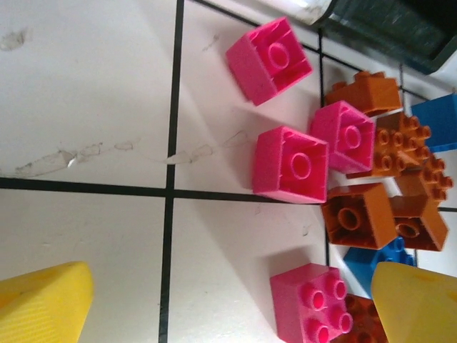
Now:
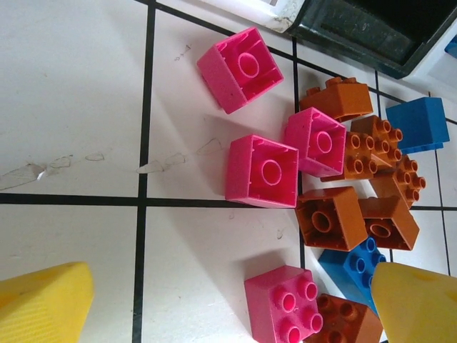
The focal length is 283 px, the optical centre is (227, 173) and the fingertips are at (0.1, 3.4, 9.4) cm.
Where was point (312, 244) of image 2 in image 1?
[338, 242]
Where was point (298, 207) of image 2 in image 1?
[326, 203]
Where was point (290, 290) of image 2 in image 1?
[319, 288]
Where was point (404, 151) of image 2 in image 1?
[431, 149]
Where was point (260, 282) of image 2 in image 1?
[287, 279]
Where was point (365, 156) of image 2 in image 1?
[393, 152]
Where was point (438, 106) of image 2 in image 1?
out of view
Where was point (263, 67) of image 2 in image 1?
[293, 58]
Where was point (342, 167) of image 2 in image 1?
[371, 163]
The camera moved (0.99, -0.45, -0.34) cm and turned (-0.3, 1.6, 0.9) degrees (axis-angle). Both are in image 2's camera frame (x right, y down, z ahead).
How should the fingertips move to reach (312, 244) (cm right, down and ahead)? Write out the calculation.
Match in image 1: (338, 242)
Lens distortion: small
Corrected for the turn = (338, 242) rotated by (0.3, -1.6, -0.9) degrees = (330, 238)
Shift in x = 330 − 312 = 18 px
Pixels from centre = 330 − 227 = 103 px
Depth = (focal length × move right − pixels from centre × move ahead) ÷ shift = (283 × 0.99 − 103 × (-0.34)) ÷ 18 = (280.17 − (-35.02)) ÷ 18 = 315.19 ÷ 18 = 17.5 cm
Right of the camera = (x − centre x) × depth ÷ focal length = (312 − 227) × 17.5 ÷ 283 = 5.3 cm
Down from the camera = (y − centre y) × depth ÷ focal length = (244 − 173) × 17.5 ÷ 283 = 4.4 cm
Offset = (right, down, depth) − fingertips = (5.3, 4.4, 17.5) − (0.1, 3.4, 9.4) = (5.2, 1.0, 8.1) cm
Would the fingertips close on that exact spot? no
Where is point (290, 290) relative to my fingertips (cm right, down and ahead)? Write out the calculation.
Match in image 1: (319, 288)
Lens distortion: small
Corrected for the turn = (319, 288) rotated by (0.3, -1.6, -0.9) degrees = (312, 284)
Shift in x = 312 − 290 = 22 px
Pixels from centre = 312 − 227 = 85 px
Depth = (focal length × move right − pixels from centre × move ahead) ÷ shift = (283 × 0.99 − 85 × (-0.34)) ÷ 22 = (280.17 − (-28.9)) ÷ 22 = 309.07 ÷ 22 = 14.0 cm
Right of the camera = (x − centre x) × depth ÷ focal length = (290 − 227) × 14.0 ÷ 283 = 3.1 cm
Down from the camera = (y − centre y) × depth ÷ focal length = (290 − 173) × 14.0 ÷ 283 = 5.8 cm
Offset = (right, down, depth) − fingertips = (3.1, 5.8, 14.0) − (0.1, 3.4, 9.4) = (3.0, 2.4, 4.6) cm
Would the fingertips close on that exact spot? no
